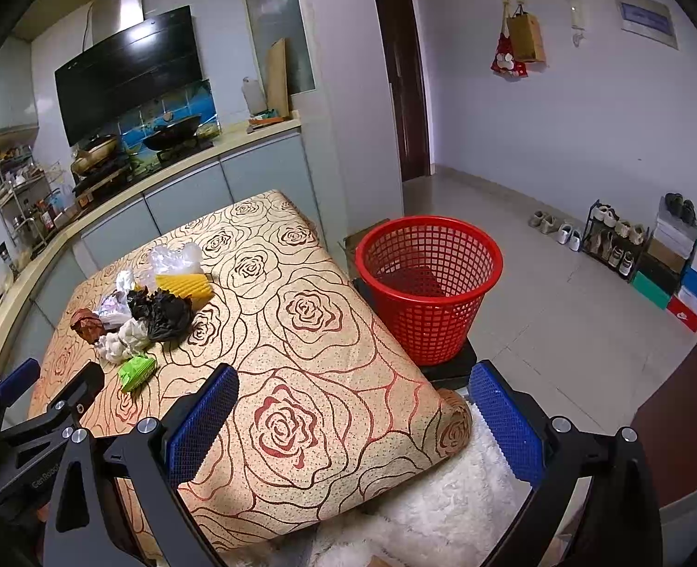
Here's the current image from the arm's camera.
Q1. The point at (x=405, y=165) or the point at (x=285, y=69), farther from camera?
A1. The point at (x=405, y=165), I'd say.

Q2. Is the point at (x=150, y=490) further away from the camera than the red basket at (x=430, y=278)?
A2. No

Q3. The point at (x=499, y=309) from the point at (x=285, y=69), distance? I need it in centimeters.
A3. About 139.5 cm, straight-line.

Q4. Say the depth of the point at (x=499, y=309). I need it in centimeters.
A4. 110.4 cm or so.

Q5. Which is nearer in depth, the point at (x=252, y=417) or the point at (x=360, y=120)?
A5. The nearer one is the point at (x=252, y=417).

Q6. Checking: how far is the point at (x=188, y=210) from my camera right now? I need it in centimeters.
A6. I'd say 105.0 cm.

